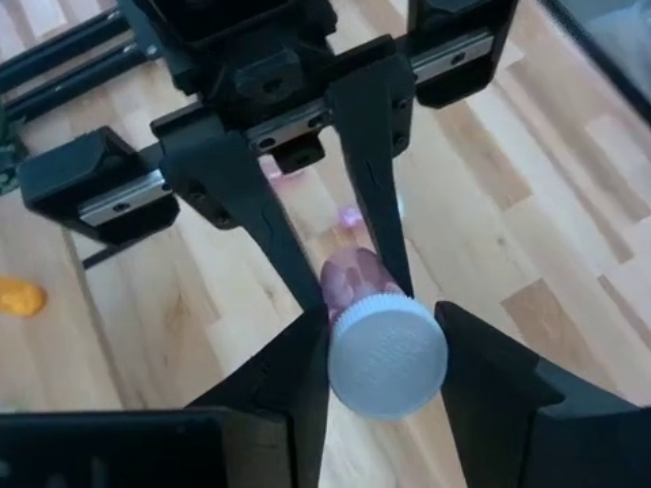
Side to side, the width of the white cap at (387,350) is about 2.5 centimeters.
